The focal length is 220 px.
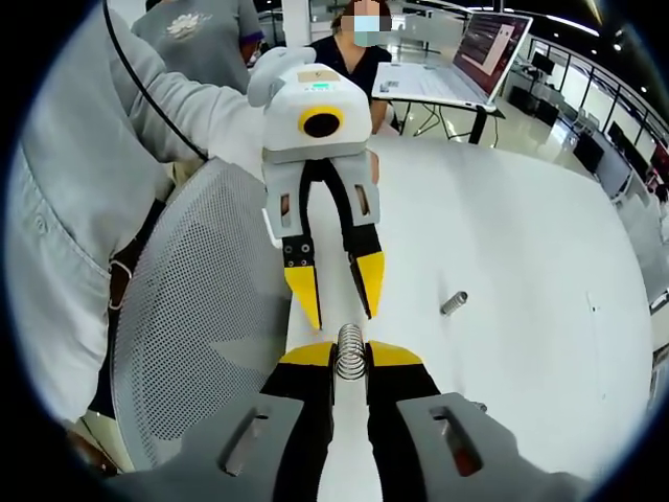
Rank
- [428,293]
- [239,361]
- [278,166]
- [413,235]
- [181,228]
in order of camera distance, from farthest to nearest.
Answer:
[413,235] → [428,293] → [239,361] → [181,228] → [278,166]

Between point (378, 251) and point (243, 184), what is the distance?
0.20 m

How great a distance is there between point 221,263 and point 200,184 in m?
0.09

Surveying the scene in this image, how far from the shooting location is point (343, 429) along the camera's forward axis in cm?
19.1

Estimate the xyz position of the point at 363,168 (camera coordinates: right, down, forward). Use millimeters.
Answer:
(16, -62, 166)

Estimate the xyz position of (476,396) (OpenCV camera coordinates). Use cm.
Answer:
(16.7, 18.7, 19.4)

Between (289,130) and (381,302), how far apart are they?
8.94 inches

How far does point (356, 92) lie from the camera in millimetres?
108

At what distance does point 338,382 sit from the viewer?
22.4 cm

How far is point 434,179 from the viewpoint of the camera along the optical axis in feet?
1.32

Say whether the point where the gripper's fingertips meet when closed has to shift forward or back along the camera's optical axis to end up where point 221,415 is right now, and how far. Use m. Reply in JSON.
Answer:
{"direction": "back", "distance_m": 0.082}

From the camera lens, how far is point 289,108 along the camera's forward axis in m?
0.10

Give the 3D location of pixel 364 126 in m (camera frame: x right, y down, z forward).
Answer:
(0.014, -0.081, 0.131)

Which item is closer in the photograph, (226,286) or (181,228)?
(181,228)

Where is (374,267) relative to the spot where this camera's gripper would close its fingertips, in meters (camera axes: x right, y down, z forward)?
(0.019, -0.048, 0.032)

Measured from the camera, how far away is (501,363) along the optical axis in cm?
21.1

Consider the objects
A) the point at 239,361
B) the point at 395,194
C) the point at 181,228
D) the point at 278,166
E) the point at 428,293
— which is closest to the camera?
the point at 278,166

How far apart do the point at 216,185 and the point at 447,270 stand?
1.063ft

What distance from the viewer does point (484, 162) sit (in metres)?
0.44

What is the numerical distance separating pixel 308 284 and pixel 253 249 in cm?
15.3

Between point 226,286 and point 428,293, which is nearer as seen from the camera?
point 226,286

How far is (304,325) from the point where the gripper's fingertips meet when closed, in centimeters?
15.4

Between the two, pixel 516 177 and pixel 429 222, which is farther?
pixel 516 177

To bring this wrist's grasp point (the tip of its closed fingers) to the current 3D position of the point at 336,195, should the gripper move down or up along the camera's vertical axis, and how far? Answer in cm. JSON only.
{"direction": "up", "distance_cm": 10.4}

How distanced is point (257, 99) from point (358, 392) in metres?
0.29

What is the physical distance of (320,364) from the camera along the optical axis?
0.08 m

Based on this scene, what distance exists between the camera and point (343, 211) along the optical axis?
17.0cm
